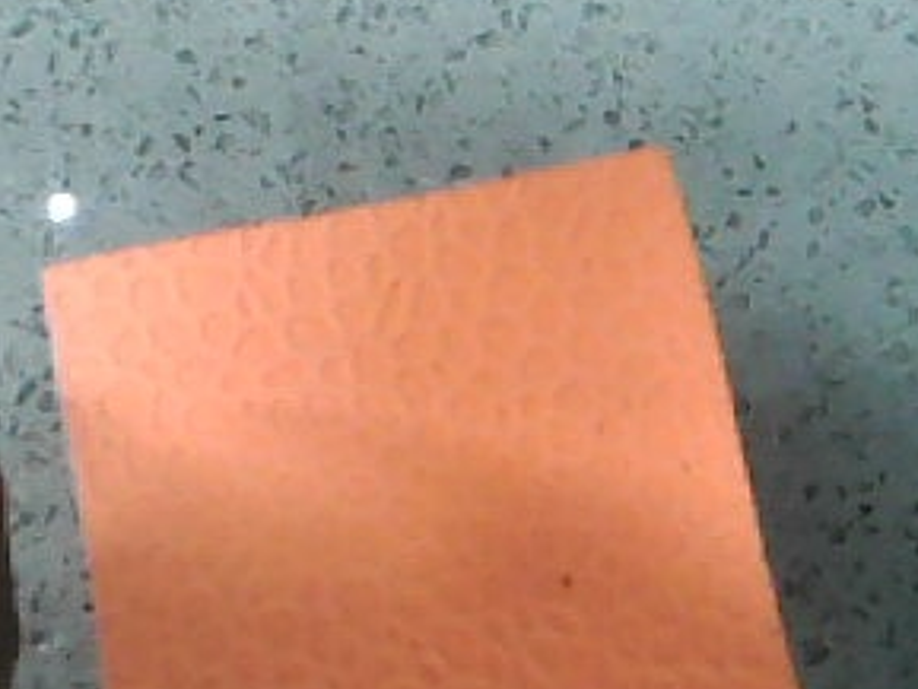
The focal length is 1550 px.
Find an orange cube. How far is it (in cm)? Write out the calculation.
Pixel: (436, 611)
Edge pixels: (101, 619), (744, 470)
Size in pixels = sqrt((744 - 101)**2 + (619 - 470)**2) = 660 px
Actual size ~ 5.6 cm
Distance = focal length * actual size / size in pixels = 1550 * 5.6 / 660 = 13.2 cm
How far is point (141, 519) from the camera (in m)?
0.133
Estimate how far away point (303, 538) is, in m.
0.133
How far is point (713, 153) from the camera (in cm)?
21.2
